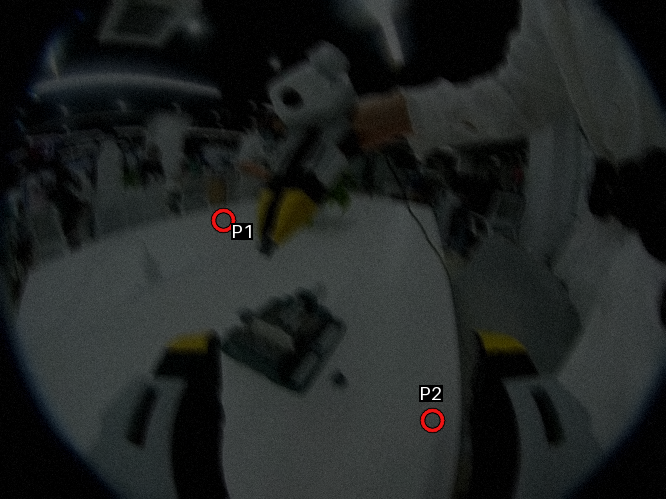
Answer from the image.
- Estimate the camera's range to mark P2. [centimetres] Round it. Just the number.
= 17
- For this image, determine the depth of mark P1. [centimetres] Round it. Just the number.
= 87
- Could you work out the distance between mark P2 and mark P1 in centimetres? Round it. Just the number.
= 99
